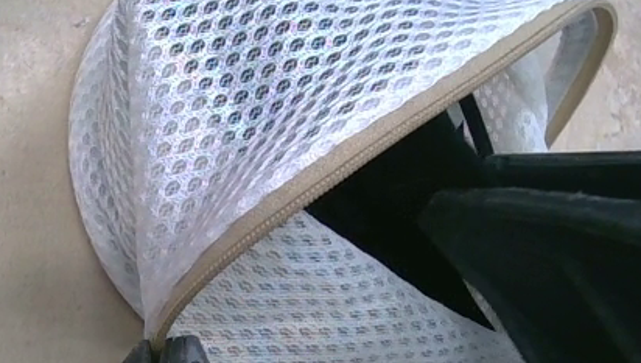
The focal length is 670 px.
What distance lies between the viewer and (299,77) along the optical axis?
148 mm

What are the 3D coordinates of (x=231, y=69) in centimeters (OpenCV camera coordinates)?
(-2.1, -2.5, 15.2)

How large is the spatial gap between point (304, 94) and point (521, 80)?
0.316 feet

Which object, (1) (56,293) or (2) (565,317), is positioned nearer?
(2) (565,317)

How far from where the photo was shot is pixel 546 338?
158 millimetres

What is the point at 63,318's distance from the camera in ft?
0.643

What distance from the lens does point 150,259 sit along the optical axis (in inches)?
5.84

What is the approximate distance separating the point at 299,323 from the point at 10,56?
12.3 cm

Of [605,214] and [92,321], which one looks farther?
[92,321]

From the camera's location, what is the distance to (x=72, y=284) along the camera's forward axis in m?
0.200

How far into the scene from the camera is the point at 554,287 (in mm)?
153

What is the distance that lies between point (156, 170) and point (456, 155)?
0.072m

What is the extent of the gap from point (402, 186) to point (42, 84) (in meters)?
0.118

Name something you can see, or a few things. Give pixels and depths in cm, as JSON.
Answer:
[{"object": "bag", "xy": [282, 31], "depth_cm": 15.4}, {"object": "bra", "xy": [383, 193], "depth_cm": 17.2}]

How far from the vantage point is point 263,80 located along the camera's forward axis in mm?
150

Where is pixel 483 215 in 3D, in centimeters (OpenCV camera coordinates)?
(3.6, 0.8, 15.9)

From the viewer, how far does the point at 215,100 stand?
15.0cm
